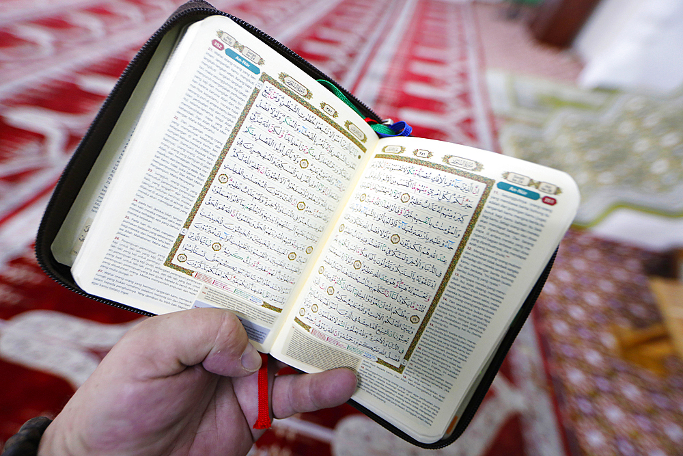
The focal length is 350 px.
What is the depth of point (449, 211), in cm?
14.7
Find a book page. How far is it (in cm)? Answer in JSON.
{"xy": [225, 183], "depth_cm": 14.6}
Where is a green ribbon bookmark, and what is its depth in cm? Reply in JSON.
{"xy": [374, 126], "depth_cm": 16.9}
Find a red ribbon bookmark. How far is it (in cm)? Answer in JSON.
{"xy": [263, 396], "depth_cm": 16.8}
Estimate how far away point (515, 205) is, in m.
0.140
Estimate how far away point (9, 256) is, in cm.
23.1
